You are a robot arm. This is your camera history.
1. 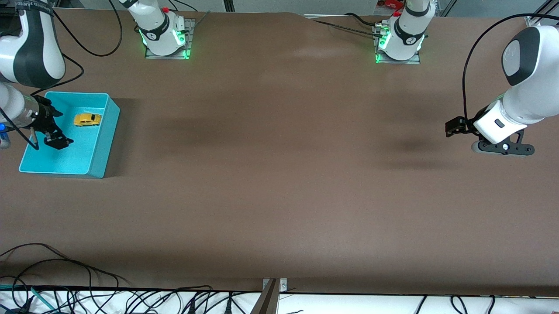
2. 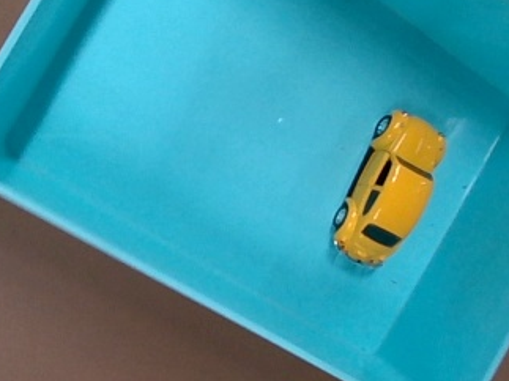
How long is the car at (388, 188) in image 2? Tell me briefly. It's about 106 millimeters long.
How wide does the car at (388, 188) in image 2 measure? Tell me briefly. That'd be about 51 millimeters.
